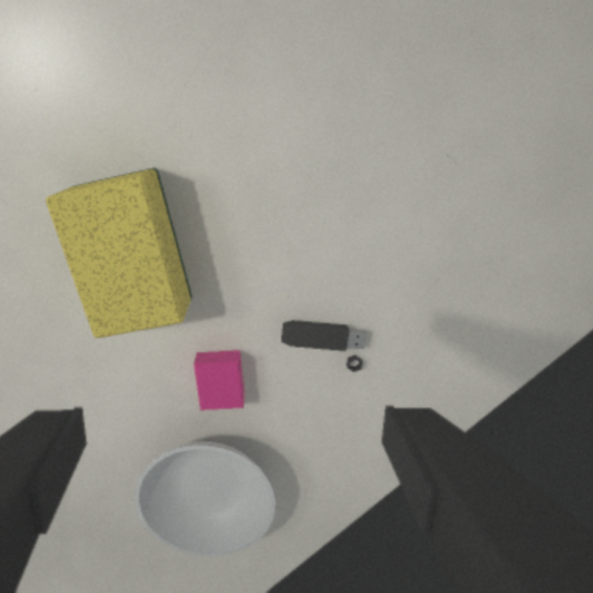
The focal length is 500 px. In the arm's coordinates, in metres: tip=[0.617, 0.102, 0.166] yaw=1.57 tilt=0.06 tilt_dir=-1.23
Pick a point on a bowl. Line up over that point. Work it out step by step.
Bowl: pixel (204, 499)
Going straight down, the gripper lands at: (254, 223)
Gap right in the picture ≈ -0.035 m
Gap up in the picture ≈ -0.210 m
Picture right, in the arm's axes = (cos(yaw), sin(yaw)) = (cos(1.57), sin(1.57)) = (0.001, 1.000)
Picture up, in the arm's axes = (-sin(yaw), cos(yaw)) = (-1.000, 0.001)
Move = gap right × picture right + gap up × picture up = -0.035 × (0.001, 1.000) + (-0.210) × (-1.000, 0.001) = (0.210, -0.035) m
Goal = tip + move = (0.617, 0.102) + (0.210, -0.035) = (0.827, 0.067) m
Distance to move = √(0.210² + (-0.035)²) = 0.213 m
Lined up before moving (within 0.02 m)? 0.213 ≥ 0.02, so no
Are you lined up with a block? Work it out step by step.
Block: pixel (220, 380)
Going straight down, the gripper lands at: (254, 223)
Gap right in the picture ≈ -0.021 m
Gap up in the picture ≈ -0.099 m
Picture right, in the arm's axes = (cos(yaw), sin(yaw)) = (cos(1.57), sin(1.57)) = (0.001, 1.000)
Picture up, in the arm's axes = (-sin(yaw), cos(yaw)) = (-1.000, 0.001)
Move = gap right × picture right + gap up × picture up = -0.021 × (0.001, 1.000) + (-0.099) × (-1.000, 0.001) = (0.099, -0.021) m
Goal = tip + move = (0.617, 0.102) + (0.099, -0.021) = (0.716, 0.081) m
Distance to move = √(0.099² + (-0.021)²) = 0.101 m
Lined up (within 0.02 m)? 0.101 ≥ 0.02, so no
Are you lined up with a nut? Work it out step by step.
Nut: pixel (354, 359)
Going straight down, the gripper lands at: (254, 223)
Gap right in the picture ≈ 0.067 m
Gap up in the picture ≈ -0.088 m
Picture right, in the arm's axes = (cos(yaw), sin(yaw)) = (cos(1.57), sin(1.57)) = (0.001, 1.000)
Picture up, in the arm's axes = (-sin(yaw), cos(yaw)) = (-1.000, 0.001)
Move = gap right × picture right + gap up × picture up = 0.067 × (0.001, 1.000) + (-0.088) × (-1.000, 0.001) = (0.088, 0.067) m
Goal = tip + move = (0.617, 0.102) + (0.088, 0.067) = (0.705, 0.169) m
Distance to move = √(0.088² + 0.067²) = 0.111 m
Lined up (within 0.02 m)? 0.111 ≥ 0.02, so no
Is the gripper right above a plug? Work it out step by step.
Plug: pixel (321, 335)
Going straight down, the gripper lands at: (254, 223)
Gap right in the picture ≈ 0.044 m
Gap up in the picture ≈ -0.070 m
Picture right, in the arm's axes = (cos(yaw), sin(yaw)) = (cos(1.57), sin(1.57)) = (0.001, 1.000)
Picture up, in the arm's axes = (-sin(yaw), cos(yaw)) = (-1.000, 0.001)
Move = gap right × picture right + gap up × picture up = 0.044 × (0.001, 1.000) + (-0.070) × (-1.000, 0.001) = (0.070, 0.044) m
Goal = tip + move = (0.617, 0.102) + (0.070, 0.044) = (0.687, 0.146) m
Distance to move = √(0.070² + 0.044²) = 0.083 m
Lined up (within 0.02 m)? 0.083 ≥ 0.02, so no
